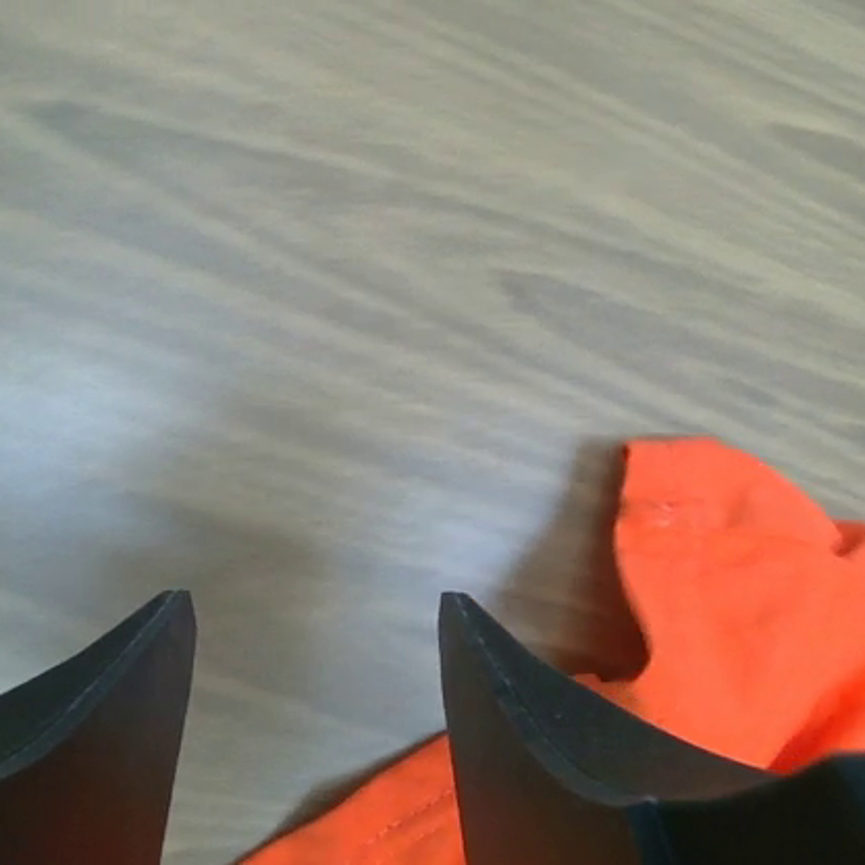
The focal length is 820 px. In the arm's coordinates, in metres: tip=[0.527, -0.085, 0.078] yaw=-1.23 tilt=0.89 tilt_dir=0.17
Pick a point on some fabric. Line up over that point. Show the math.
Fabric: at (807, 639)
Spot straight below the gripper: (278, 582)
Gap right in the picture ~ 0.139 m
Gap up in the picture ~ -0.016 m
Picture right, in the arm's axes = (cos(yaw), sin(yaw)) = (cos(-1.23), sin(-1.23)) = (0.334, -0.942)
Picture up, in the arm's axes = (-sin(yaw), cos(yaw)) = (0.942, 0.334)
Move = gap right * picture right + gap up * picture up = 0.139 * (0.334, -0.942) + (-0.016) * (0.942, 0.334) = (0.031, -0.136) m
Target = tip + move = (0.527, -0.085) + (0.031, -0.136) = (0.558, -0.221) m
Distance to move = sqrt(0.031**2 + (-0.136)**2) = 0.139 m
Already lined up (within 0.02 m)? 0.139 >= 0.02, so no
